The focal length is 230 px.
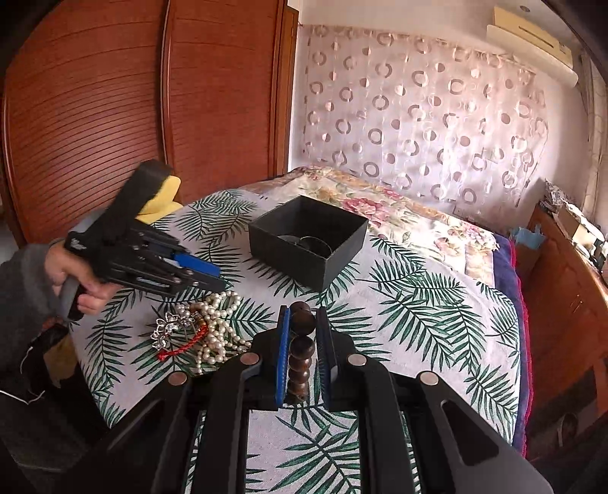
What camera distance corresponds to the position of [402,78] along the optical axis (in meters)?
1.394

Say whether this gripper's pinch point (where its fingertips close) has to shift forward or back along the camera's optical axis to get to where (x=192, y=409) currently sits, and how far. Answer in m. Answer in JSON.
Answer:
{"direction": "back", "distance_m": 0.069}

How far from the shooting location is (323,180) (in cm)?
137.1

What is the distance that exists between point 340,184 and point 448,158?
108.3 cm

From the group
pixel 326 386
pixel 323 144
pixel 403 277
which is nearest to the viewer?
pixel 326 386

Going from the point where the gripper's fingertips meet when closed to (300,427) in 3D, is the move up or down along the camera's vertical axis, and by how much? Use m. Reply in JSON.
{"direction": "down", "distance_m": 0.113}

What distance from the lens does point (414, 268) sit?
34.6 cm

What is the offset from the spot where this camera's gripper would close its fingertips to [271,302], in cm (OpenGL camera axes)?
(-3.9, -2.0, -15.3)

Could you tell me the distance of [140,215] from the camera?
60.4 cm

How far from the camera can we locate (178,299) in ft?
0.896

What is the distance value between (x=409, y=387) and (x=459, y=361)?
0.220 metres

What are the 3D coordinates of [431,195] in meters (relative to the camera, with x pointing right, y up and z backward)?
(1.154, 0.550, -1.814)

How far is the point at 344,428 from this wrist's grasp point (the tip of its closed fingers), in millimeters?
126

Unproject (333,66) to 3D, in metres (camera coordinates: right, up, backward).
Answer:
(0.287, 1.752, -1.617)

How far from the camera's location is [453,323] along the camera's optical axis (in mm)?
257

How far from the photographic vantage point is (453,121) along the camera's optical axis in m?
1.368

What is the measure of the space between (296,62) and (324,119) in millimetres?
713

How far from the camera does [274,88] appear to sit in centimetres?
111.6

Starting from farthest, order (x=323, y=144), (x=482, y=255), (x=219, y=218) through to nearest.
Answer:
1. (x=323, y=144)
2. (x=482, y=255)
3. (x=219, y=218)

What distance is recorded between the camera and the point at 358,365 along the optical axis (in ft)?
0.249

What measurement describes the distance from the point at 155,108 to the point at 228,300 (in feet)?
2.992

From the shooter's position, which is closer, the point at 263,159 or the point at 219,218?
the point at 219,218

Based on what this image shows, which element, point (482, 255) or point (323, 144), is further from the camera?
point (323, 144)

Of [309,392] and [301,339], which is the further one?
[309,392]

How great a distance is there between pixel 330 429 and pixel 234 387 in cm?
15.5

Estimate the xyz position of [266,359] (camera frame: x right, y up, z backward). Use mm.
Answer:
(-14, -40, -85)

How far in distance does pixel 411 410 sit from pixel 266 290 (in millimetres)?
251
